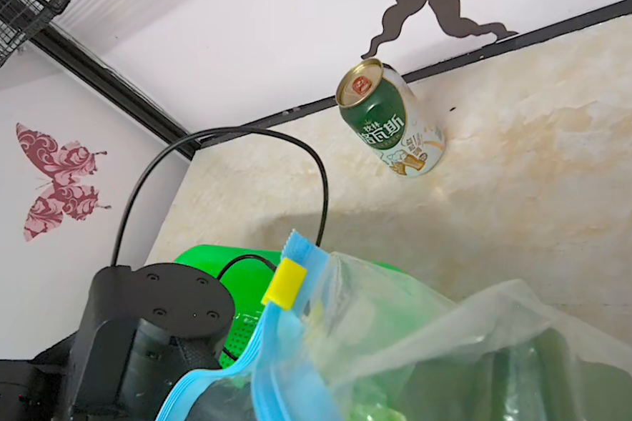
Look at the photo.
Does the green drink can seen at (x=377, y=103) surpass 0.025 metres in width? yes
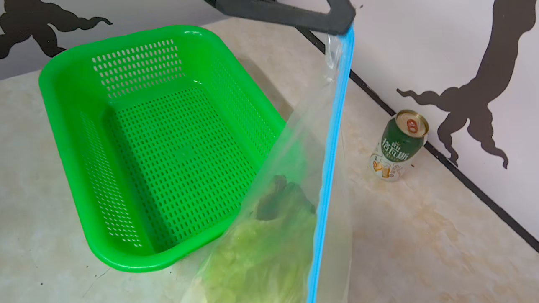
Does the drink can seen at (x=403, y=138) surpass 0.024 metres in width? yes
